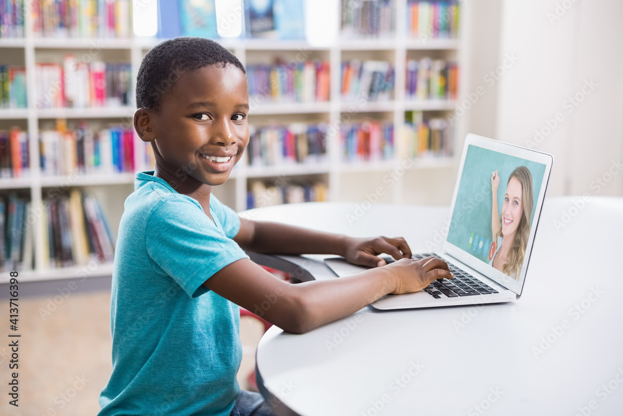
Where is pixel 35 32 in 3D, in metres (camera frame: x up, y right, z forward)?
(0.86, -1.35, 2.88)

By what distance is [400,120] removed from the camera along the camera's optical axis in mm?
3535

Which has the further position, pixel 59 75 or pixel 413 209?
pixel 59 75

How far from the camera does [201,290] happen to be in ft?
2.83

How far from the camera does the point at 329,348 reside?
2.71 feet

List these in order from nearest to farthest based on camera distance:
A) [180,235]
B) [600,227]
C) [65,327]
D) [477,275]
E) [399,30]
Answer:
1. [180,235]
2. [477,275]
3. [600,227]
4. [65,327]
5. [399,30]

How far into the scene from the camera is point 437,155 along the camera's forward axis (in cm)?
371

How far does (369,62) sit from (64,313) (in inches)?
84.5

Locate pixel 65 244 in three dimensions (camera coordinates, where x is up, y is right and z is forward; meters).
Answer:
(-0.19, -1.26, 3.00)

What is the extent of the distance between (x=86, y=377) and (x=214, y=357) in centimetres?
153

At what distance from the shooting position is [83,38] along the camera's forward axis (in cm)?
293

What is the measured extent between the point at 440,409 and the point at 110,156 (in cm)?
272

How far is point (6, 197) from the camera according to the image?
3047 mm

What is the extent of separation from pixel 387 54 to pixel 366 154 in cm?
61

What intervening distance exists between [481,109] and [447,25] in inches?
21.7

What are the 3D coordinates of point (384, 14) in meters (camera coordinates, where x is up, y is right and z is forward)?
(1.12, 0.42, 3.40)

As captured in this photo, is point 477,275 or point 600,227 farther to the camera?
point 600,227

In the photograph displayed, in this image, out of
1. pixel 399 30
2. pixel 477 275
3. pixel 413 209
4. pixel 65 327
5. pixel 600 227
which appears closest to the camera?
pixel 477 275

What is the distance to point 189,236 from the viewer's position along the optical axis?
859mm

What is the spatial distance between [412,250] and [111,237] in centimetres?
221

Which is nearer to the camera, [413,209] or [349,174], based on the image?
[413,209]

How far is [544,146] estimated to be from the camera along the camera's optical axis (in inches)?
136

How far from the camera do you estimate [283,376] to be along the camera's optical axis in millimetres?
754
